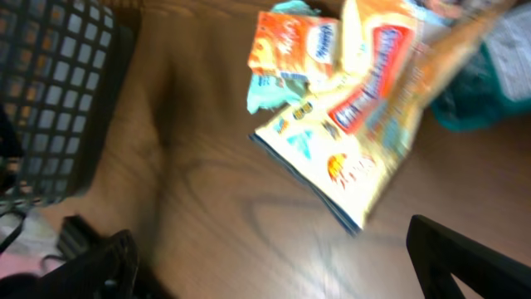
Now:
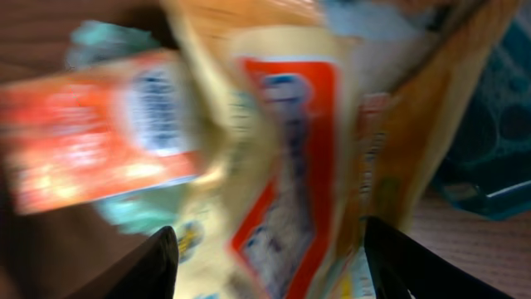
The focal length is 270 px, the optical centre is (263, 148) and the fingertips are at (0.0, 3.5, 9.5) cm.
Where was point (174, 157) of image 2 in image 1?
[323, 64]
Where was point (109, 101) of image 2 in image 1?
[306, 30]
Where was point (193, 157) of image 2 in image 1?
[328, 66]
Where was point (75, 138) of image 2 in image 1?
[286, 40]
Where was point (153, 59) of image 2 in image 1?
[329, 19]
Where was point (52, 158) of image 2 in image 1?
[273, 44]
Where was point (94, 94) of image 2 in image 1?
[301, 25]
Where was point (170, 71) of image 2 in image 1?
[334, 26]
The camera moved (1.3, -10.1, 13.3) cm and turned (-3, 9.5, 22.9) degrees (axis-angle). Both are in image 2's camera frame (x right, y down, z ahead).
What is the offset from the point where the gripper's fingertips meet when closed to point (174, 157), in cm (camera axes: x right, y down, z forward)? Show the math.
Match in image 1: (323, 64)
Lens distortion: small
Corrected for the turn = (323, 64) rotated by (3, -9.5, -22.9) degrees = (239, 42)
Shift in y = 42 - 157 = -115 px
Pixels from centre = 42 - 148 = -106 px
Depth = (focal length × move down - pixels from centre × move ahead) / shift = (270 × (-10.1) - (-106) × 13.3) / (-115) = (-2727 - (-1409.8)) / (-115) = -1317.2 / (-115) = 11.5 cm
Right of the camera = (x - centre x) × depth / focal length = (174 - 263) × 11.5 / 270 = -3.8 cm
Down from the camera = (y - centre y) × depth / focal length = (157 - 148) × 11.5 / 270 = 0.4 cm
Offset = (right, down, depth) - fingertips = (-3.8, 0.4, 11.5) - (0.0, 3.5, 9.5) = (-3.8, -3.1, 2.0) cm
Between the fingers? no
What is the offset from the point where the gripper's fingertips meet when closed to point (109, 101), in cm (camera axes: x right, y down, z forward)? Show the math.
Match in image 1: (306, 30)
Lens distortion: small
Corrected for the turn = (306, 30) rotated by (3, -9.5, -22.9) degrees = (209, 14)
Shift in x = 209 - 109 = 100 px
Pixels from centre = 209 - 263 = -54 px
Depth = (focal length × move right - pixels from centre × move ahead) / shift = (270 × 1.3 - (-54) × 13.3) / 100 = (351 - (-718.2)) / 100 = 1069.2 / 100 = 10.7 cm
Right of the camera = (x - centre x) × depth / focal length = (109 - 263) × 10.7 / 270 = -6.1 cm
Down from the camera = (y - centre y) × depth / focal length = (101 - 148) × 10.7 / 270 = -1.9 cm
Offset = (right, down, depth) - fingertips = (-6.1, -1.9, 10.7) - (0.0, 3.5, 9.5) = (-6.1, -5.4, 1.2) cm
Between the fingers? no
